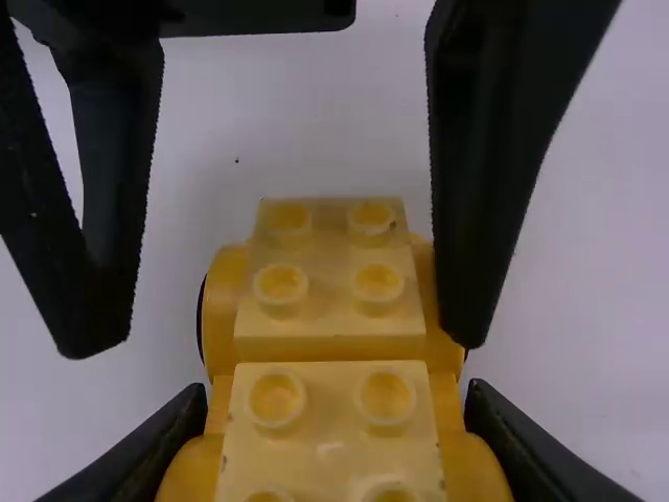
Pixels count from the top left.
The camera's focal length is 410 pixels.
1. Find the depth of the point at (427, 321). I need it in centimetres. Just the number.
8.0
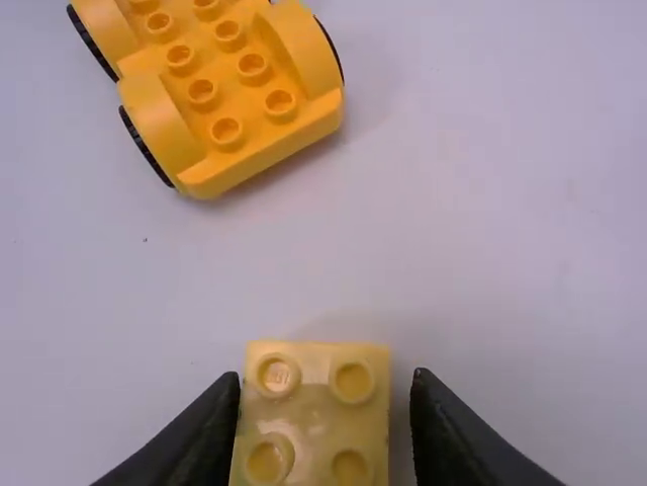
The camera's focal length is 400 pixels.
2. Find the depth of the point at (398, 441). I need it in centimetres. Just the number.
9.6
